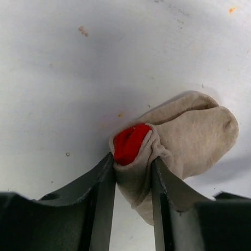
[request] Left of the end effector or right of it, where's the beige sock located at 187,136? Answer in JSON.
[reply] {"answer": "right"}
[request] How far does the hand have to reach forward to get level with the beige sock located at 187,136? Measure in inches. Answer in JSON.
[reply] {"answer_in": 1.1}
